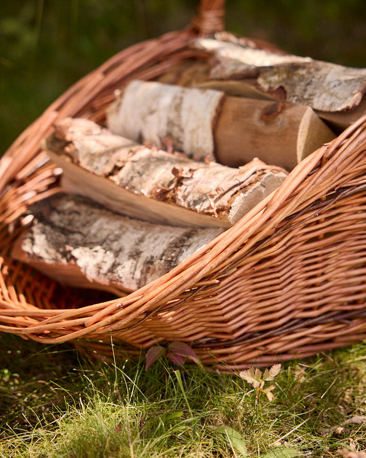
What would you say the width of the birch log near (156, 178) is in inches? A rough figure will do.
3 in
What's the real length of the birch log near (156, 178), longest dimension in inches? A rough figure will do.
11 in
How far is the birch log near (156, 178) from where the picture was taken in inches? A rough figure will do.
35 in
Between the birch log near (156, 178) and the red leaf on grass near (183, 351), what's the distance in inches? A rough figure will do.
9 in
